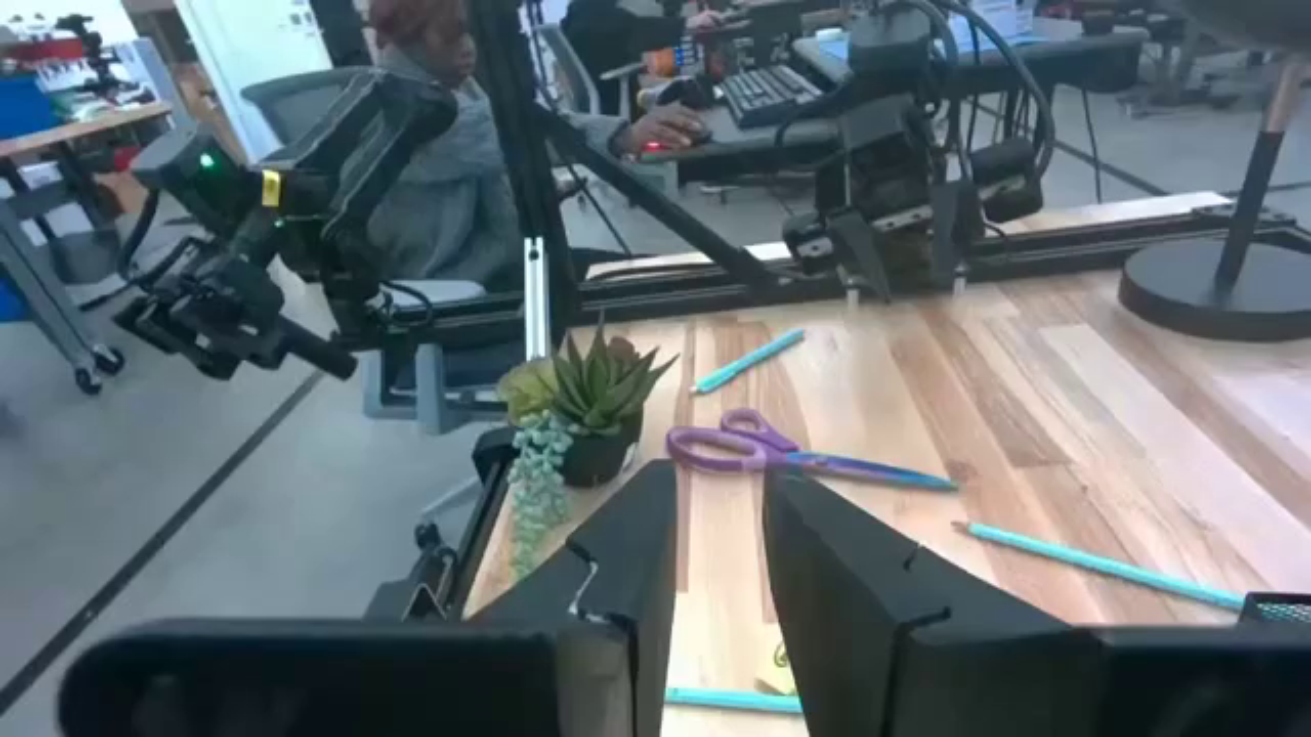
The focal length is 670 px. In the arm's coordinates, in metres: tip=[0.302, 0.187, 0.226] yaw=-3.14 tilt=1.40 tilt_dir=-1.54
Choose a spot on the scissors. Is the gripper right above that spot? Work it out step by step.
Scissors: pixel (744, 437)
Spot straight below the gripper: below the picture
Error right in the picture ~ 0.024 m
Error up in the picture ~ 0.330 m
Picture right, in the arm's axes = (cos(yaw), sin(yaw)) = (cos(-3.14), sin(-3.14)) = (-1.000, -0.002)
Picture up, in the arm's axes = (-sin(yaw), cos(yaw)) = (0.002, -1.000)
Move = error right * picture right + error up * picture up = 0.024 * (-1.000, -0.002) + 0.330 * (0.002, -1.000) = (-0.023, -0.330) m
Target = tip + move = (0.302, 0.187) + (-0.023, -0.330) = (0.279, -0.143) m
Length of the move = sqrt((-0.023)**2 + (-0.330)**2) = 0.331 m
Lined up (within 0.02 m)? 0.331 >= 0.02, so no
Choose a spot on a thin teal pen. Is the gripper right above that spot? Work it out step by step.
Thin teal pen: pixel (1080, 559)
Spot straight below the gripper: below the picture
Error right in the picture ~ 0.200 m
Error up in the picture ~ 0.186 m
Picture right, in the arm's axes = (cos(yaw), sin(yaw)) = (cos(-3.14), sin(-3.14)) = (-1.000, -0.002)
Picture up, in the arm's axes = (-sin(yaw), cos(yaw)) = (0.002, -1.000)
Move = error right * picture right + error up * picture up = 0.200 * (-1.000, -0.002) + 0.186 * (0.002, -1.000) = (-0.200, -0.186) m
Target = tip + move = (0.302, 0.187) + (-0.200, -0.186) = (0.102, 0.001) m
Length of the move = sqrt((-0.200)**2 + (-0.186)**2) = 0.273 m
Lined up (within 0.02 m)? 0.273 >= 0.02, so no
